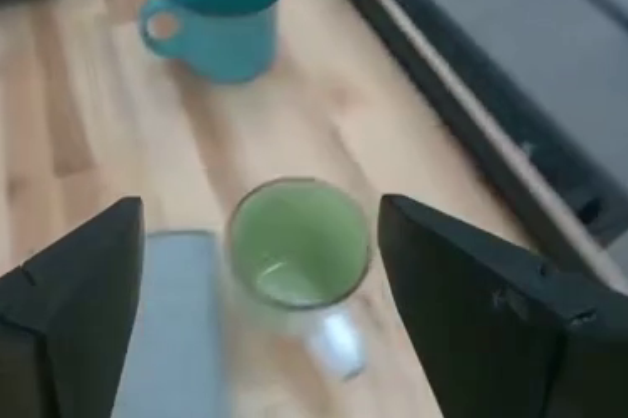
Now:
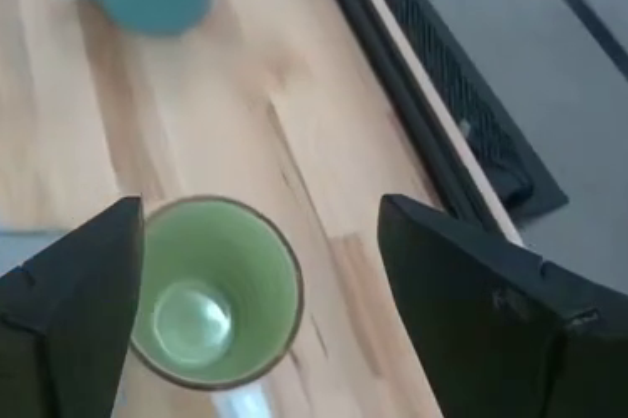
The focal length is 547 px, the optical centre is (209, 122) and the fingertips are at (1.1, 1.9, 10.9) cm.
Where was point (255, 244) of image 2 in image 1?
[331, 218]
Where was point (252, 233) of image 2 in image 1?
[327, 209]
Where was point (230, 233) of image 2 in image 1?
[309, 211]
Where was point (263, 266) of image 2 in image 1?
[339, 235]
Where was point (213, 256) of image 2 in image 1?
[299, 233]
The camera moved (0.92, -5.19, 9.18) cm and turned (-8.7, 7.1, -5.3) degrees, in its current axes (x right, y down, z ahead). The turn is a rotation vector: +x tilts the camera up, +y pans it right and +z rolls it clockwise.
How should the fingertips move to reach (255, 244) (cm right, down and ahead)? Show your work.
Same point in image 1: (331, 218)
Lens distortion: small
Corrected for the turn = (331, 218) rotated by (8.7, -7.1, 5.3) degrees = (255, 140)
Shift in y = 140 - 244 = -104 px
Pixels from centre = 140 - 122 = 18 px
Depth = (focal length · move down - pixels from centre · move ahead) / shift = (547 · (-5.19) - 18 · 9.18) / (-104) = (-2838.93 - 165.24) / (-104) = -3004.17 / (-104) = 28.9 cm
Right of the camera = (x - centre x) · depth / focal length = (255 - 209) · 28.9 / 547 = 2.4 cm
Down from the camera = (y - centre y) · depth / focal length = (244 - 122) · 28.9 / 547 = 6.4 cm
Offset = (right, down, depth) - fingertips = (2.4, 6.4, 28.9) - (1.1, 1.9, 10.9) = (1.3, 4.5, 18.0) cm
Is that point where the fingertips would close? no
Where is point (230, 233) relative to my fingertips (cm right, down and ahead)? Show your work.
Same point in image 1: (309, 211)
Lens distortion: small
Corrected for the turn = (309, 211) rotated by (8.7, -7.1, 5.3) degrees = (235, 132)
Shift in y = 132 - 233 = -101 px
Pixels from centre = 132 - 122 = 10 px
Depth = (focal length · move down - pixels from centre · move ahead) / shift = (547 · (-5.19) - 10 · 9.18) / (-101) = (-2838.93 - 91.8) / (-101) = -2930.73 / (-101) = 29.0 cm
Right of the camera = (x - centre x) · depth / focal length = (230 - 209) · 29.0 / 547 = 1.1 cm
Down from the camera = (y - centre y) · depth / focal length = (233 - 122) · 29.0 / 547 = 5.9 cm
Offset = (right, down, depth) - fingertips = (1.1, 5.9, 29.0) - (1.1, 1.9, 10.9) = (0.0, 4.0, 18.1) cm
Is that point where the fingertips would close? no
